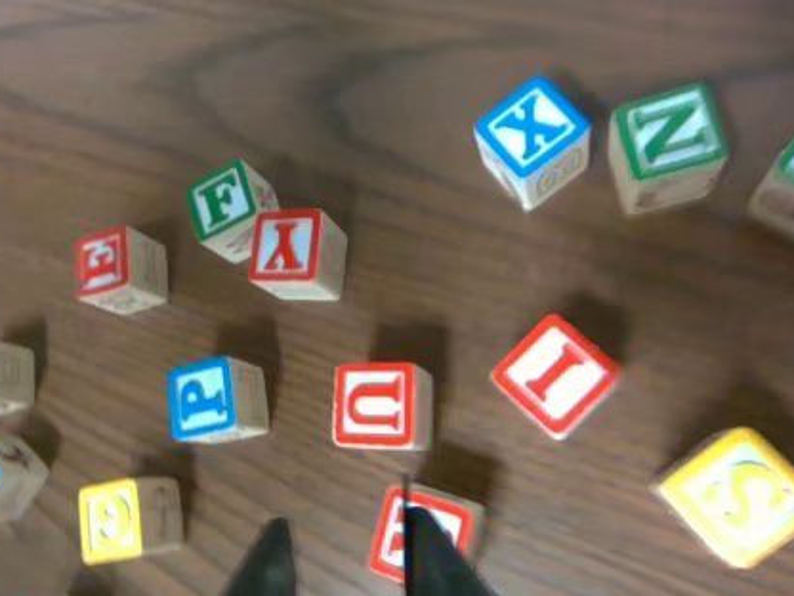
If the goal is to get the red-lettered cube at (554,375) farther from the photo's vertical midline, should I tap its left or right side?
left
If you kept only the pixel columns with index above width / 2, would the blue-edged cube at (533,132) still be visible?
yes
